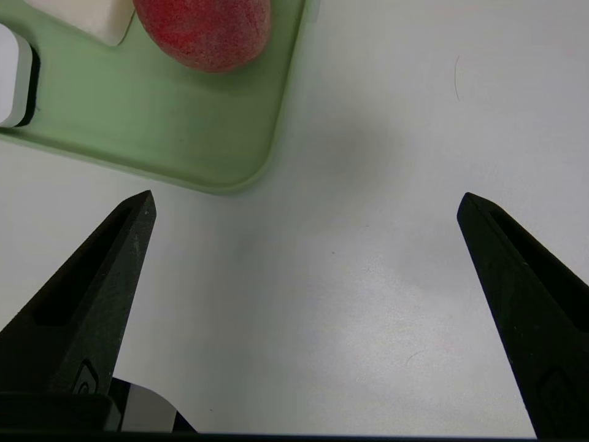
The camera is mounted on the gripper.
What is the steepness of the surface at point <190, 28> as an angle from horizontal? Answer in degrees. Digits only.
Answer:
52
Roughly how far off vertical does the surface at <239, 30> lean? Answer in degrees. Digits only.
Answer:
19
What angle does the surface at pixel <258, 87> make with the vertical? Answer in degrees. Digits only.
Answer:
90
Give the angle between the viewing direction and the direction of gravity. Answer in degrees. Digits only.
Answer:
7
